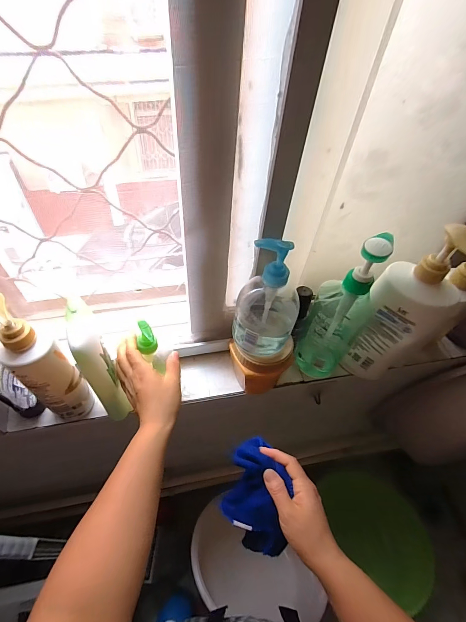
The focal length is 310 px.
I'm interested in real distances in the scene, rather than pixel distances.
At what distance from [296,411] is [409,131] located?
0.601 metres

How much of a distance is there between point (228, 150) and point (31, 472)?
815 mm

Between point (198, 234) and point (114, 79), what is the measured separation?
1.075 feet

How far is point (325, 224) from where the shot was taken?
0.451 m

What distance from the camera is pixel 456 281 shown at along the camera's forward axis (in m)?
0.477

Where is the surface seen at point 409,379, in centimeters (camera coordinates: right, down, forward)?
(39.9, 16.8, 71.3)

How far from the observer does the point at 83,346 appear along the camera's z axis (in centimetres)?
33.0

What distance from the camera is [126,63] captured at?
519 millimetres

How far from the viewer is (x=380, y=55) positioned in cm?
32.7

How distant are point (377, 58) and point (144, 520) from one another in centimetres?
49.3

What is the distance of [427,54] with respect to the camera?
13.34 inches

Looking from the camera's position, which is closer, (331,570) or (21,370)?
(331,570)

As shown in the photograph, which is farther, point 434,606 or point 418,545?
point 434,606

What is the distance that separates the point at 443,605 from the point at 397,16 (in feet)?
5.313

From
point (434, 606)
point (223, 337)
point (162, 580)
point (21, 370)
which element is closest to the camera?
point (21, 370)

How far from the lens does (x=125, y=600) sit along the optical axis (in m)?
0.226

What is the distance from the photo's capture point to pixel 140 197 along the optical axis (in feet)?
1.935

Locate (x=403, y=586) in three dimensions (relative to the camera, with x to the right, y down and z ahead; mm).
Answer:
(519, 847, 847)

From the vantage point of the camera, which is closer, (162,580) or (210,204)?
(210,204)

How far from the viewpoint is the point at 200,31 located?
0.860ft

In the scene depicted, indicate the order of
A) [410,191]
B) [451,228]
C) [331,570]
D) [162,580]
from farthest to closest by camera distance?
[162,580]
[410,191]
[451,228]
[331,570]

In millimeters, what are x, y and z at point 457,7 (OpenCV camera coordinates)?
(187, -249, 319)

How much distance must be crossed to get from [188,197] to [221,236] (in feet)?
0.222
